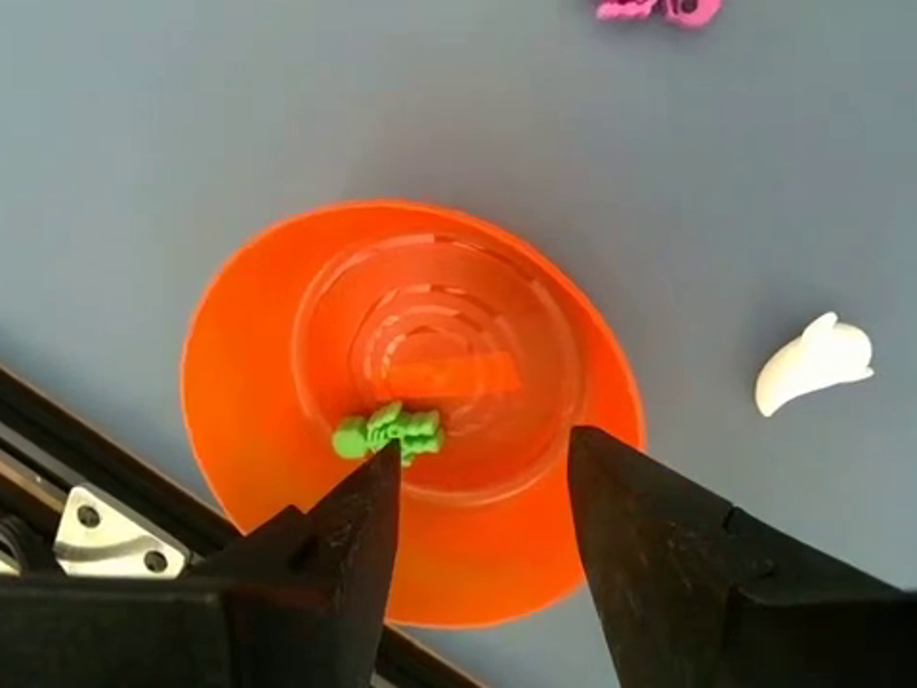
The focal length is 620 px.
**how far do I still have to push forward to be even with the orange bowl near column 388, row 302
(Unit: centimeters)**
8.4 centimeters

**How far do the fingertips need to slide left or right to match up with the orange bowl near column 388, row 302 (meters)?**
0.018 meters left

